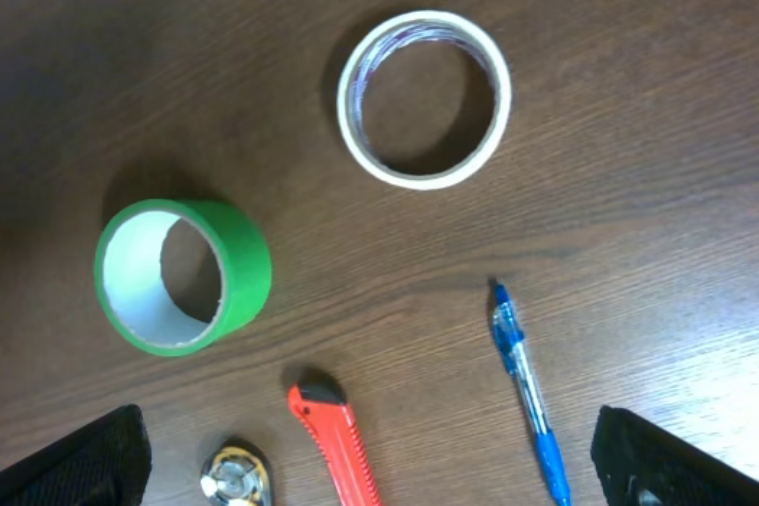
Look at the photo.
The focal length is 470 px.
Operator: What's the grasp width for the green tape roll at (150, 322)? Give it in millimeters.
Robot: 99 millimeters
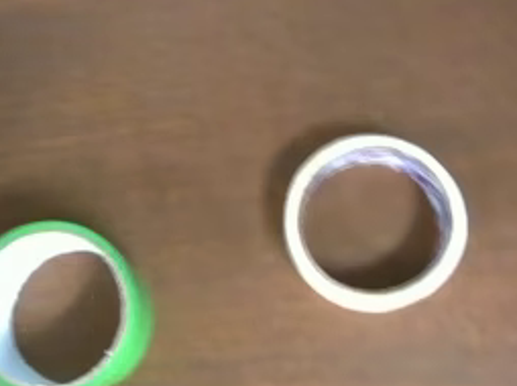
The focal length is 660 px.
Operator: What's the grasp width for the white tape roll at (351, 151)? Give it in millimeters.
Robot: 93 millimeters
